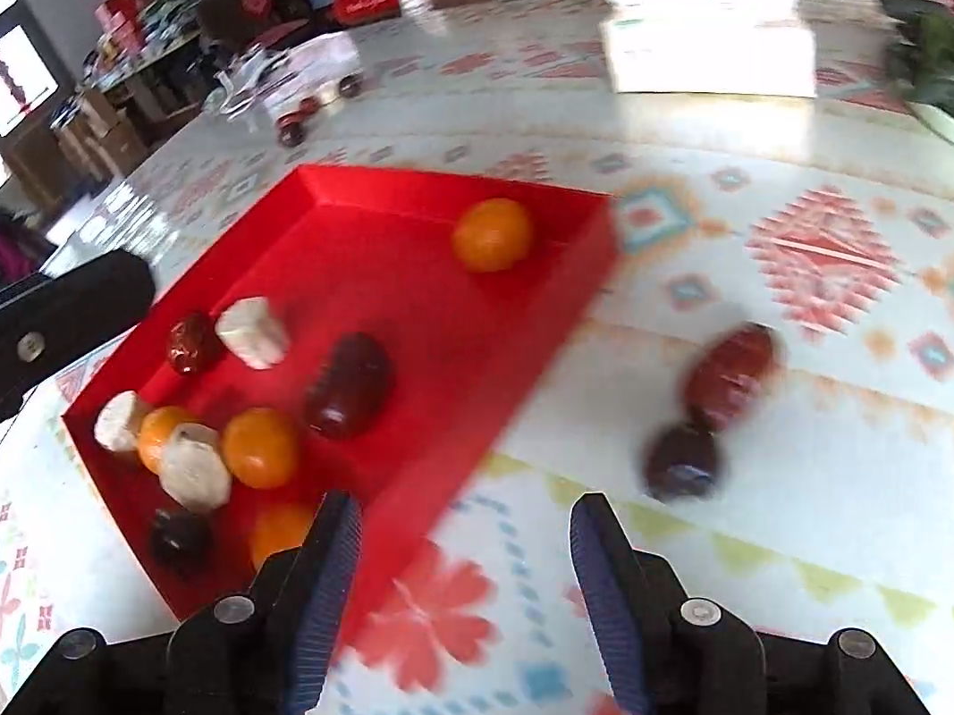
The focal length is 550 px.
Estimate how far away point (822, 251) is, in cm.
20.9
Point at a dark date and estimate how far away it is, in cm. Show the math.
Location: (353, 384)
Opposite edges: (321, 370), (383, 406)
Size in pixels = sqrt((383 - 321)^2 + (406 - 370)^2) = 72 px
Real size ≈ 3.0 cm
Depth = focal length * real size / size in pixels = 550 * 3.0 / 72 = 22.9 cm
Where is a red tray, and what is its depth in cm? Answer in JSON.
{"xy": [343, 247], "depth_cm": 32.5}
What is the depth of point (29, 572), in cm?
25.0
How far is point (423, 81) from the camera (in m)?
0.483
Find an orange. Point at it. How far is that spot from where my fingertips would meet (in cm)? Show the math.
Where the fingertips would meet: at (465, 513), depth ≈ 12.9 cm
Orange: at (493, 235), depth ≈ 24.2 cm
Forward = object depth - fingertip depth = 24.2 - 12.9 = 11.3 cm
Right of the fingertips ≈ 1.3 cm
Down from the fingertips ≈ -9.3 cm
Distance = sqrt(forward^2 + right^2 + down^2) = sqrt(11.3^2 + 1.3^2 + (-9.3)^2) = 14.7 cm
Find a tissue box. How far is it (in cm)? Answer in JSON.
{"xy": [681, 49], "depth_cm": 29.4}
